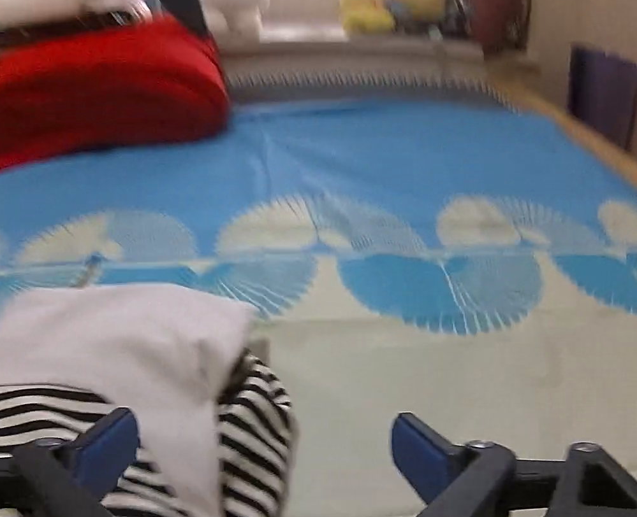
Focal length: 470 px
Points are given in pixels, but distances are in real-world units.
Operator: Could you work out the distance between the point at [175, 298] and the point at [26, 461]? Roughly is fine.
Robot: ~31cm.
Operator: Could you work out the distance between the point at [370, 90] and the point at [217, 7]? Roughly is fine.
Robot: ~50cm.
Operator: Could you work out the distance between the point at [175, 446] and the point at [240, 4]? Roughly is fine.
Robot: ~131cm.
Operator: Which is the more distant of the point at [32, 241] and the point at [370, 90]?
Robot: The point at [370, 90].
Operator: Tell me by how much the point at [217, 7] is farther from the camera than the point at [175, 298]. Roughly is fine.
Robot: ~84cm.
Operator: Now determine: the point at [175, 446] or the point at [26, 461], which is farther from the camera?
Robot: The point at [175, 446].
